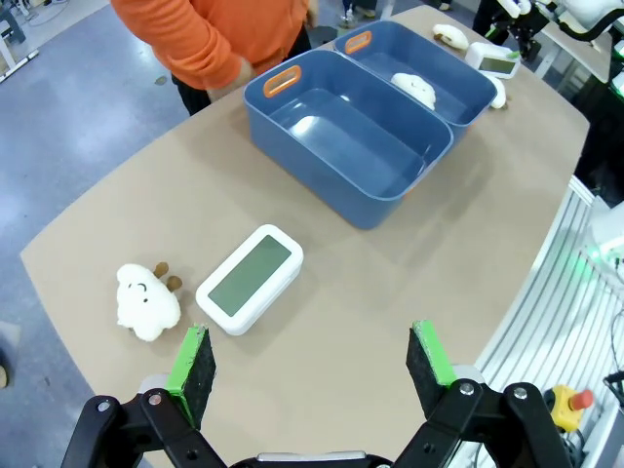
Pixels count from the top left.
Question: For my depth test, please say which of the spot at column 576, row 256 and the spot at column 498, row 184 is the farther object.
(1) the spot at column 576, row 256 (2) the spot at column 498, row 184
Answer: 1

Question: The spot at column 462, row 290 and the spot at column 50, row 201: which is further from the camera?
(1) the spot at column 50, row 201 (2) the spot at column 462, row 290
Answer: 1

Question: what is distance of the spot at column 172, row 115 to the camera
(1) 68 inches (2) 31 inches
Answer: 1

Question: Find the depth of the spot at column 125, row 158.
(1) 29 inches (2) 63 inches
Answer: 2

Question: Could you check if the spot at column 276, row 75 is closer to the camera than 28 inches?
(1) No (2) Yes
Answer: 2

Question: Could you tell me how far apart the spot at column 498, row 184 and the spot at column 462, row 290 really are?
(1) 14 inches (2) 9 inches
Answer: 2

